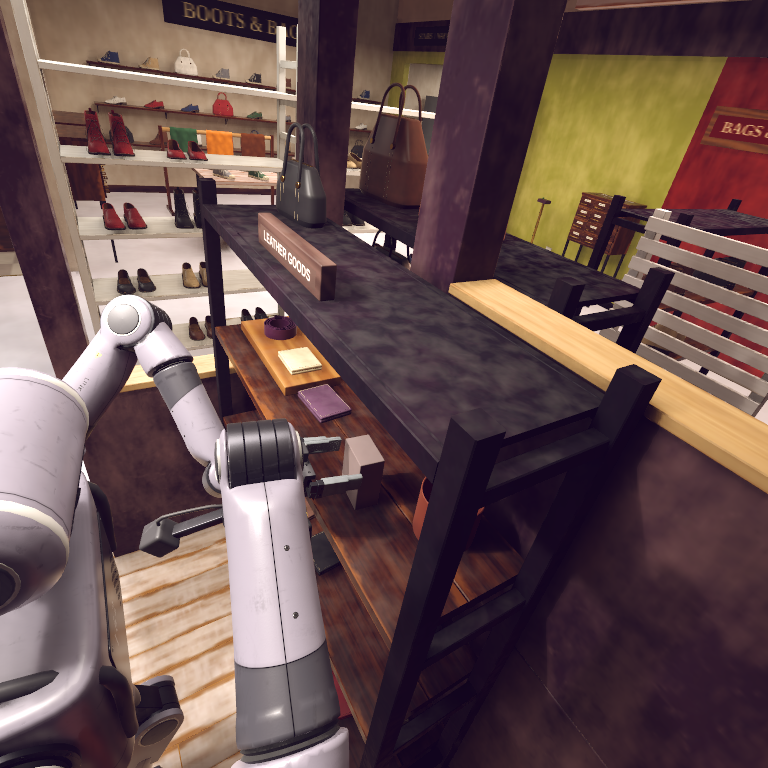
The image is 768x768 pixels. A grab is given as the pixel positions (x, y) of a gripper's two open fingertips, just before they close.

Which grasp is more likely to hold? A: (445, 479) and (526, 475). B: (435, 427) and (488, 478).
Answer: B

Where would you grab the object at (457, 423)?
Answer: [[430, 437], [512, 455]]

